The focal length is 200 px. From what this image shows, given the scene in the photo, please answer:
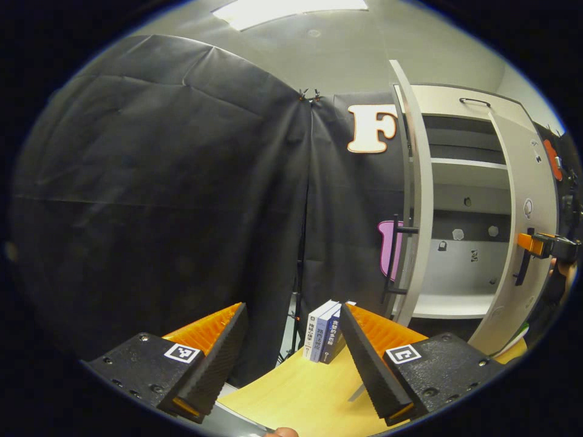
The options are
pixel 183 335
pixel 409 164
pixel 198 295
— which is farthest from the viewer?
pixel 198 295

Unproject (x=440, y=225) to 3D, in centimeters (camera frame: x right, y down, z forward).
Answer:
(53.4, 2.7, 54.7)

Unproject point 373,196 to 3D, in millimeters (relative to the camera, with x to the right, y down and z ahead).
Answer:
(326, -98, 719)

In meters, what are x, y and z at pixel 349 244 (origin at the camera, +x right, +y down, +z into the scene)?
(0.237, 0.120, 0.763)

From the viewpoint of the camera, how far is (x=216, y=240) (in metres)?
0.485

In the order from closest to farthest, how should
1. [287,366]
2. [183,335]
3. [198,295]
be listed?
[183,335] → [198,295] → [287,366]

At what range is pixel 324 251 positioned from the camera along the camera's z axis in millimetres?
785

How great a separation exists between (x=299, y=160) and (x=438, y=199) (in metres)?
0.575

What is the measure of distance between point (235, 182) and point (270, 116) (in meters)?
0.344

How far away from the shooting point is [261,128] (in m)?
0.590

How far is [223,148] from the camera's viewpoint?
476 millimetres

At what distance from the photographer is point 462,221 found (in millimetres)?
494

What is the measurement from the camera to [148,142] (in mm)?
309

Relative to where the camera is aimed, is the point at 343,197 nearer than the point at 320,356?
No

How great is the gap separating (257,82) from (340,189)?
60.8cm

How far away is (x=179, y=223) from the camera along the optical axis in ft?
1.312

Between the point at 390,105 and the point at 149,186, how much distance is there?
3.147ft

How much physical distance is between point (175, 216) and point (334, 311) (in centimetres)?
56.0

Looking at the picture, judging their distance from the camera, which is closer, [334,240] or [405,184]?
[405,184]

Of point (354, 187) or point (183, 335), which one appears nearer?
point (183, 335)

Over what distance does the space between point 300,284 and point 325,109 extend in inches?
38.56

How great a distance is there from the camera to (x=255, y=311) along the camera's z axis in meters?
0.617

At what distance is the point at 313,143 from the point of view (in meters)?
0.824
